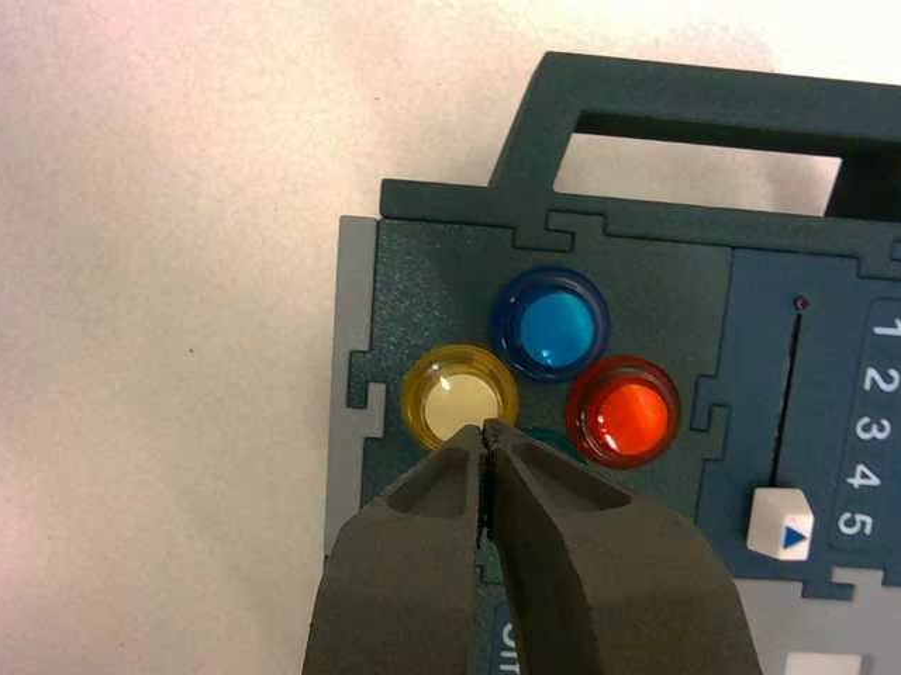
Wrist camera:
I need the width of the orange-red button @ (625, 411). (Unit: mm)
31 millimeters

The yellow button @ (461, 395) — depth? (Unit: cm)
16.2 centimeters

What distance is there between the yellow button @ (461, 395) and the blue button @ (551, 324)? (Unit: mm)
31 millimeters

